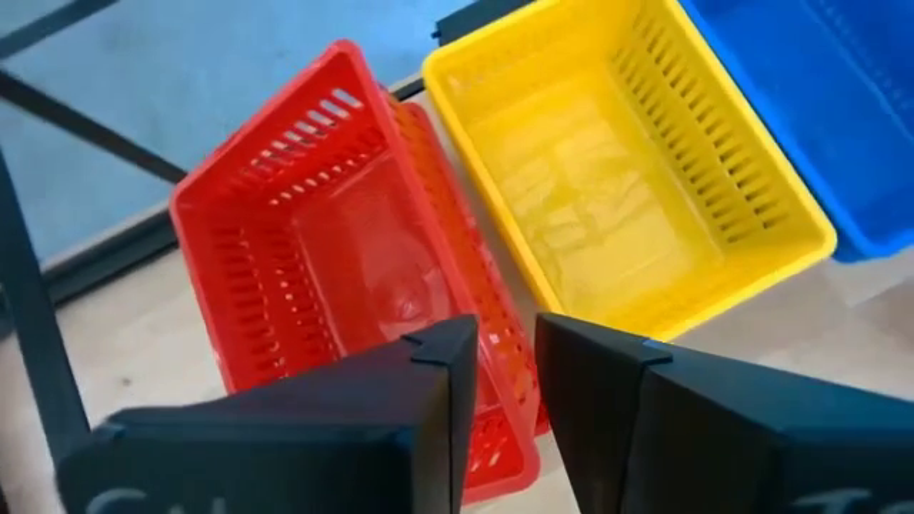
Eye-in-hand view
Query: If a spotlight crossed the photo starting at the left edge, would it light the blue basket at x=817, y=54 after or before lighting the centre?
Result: after
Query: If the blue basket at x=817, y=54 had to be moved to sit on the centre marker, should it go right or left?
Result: left
